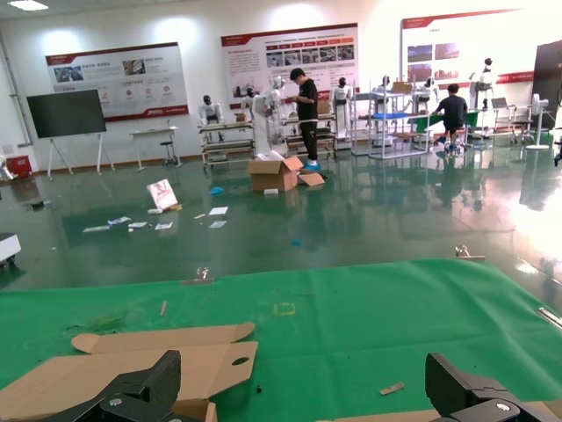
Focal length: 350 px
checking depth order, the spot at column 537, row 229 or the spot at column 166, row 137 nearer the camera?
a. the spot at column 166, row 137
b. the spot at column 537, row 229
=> b.
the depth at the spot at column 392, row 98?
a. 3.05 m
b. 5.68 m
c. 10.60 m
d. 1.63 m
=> b.
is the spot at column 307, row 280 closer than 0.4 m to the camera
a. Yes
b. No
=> b.
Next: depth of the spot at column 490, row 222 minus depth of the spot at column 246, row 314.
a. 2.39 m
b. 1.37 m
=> a.
